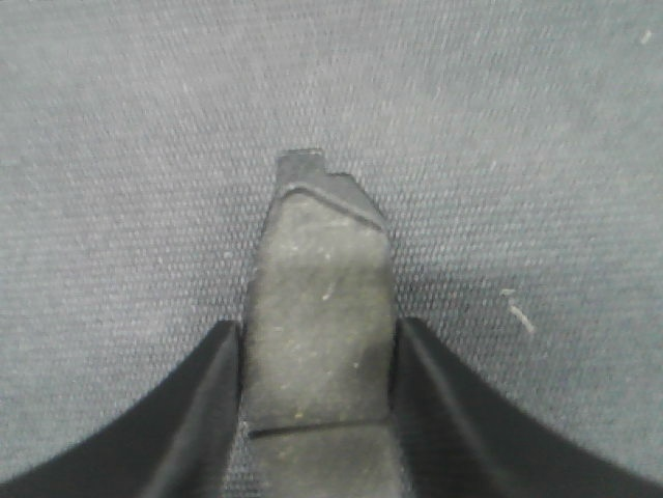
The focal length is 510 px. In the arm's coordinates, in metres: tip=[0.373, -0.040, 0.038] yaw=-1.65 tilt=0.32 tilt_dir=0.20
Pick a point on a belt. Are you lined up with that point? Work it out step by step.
Belt: at (323, 322)
Where the gripper would land: (320, 353)
Gap right in the picture ≈ 0.001 m
Gap up in the picture ≈ 0.008 m
Picture right, in the arm's axes = (cos(yaw), sin(yaw)) = (cos(-1.65), sin(-1.65)) = (-0.079, -0.997)
Picture up, in the arm's axes = (-sin(yaw), cos(yaw)) = (0.997, -0.079)
Move = gap right × picture right + gap up × picture up = 0.001 × (-0.079, -0.997) + 0.008 × (0.997, -0.079) = (0.008, -0.002) m
New position = tip + move = (0.373, -0.040) + (0.008, -0.002) = (0.381, -0.042) m
Length of the move = √(0.008² + (-0.002)²) = 0.008 m
Lined up (within 0.02 m)? 0.008 < 0.02, so yes
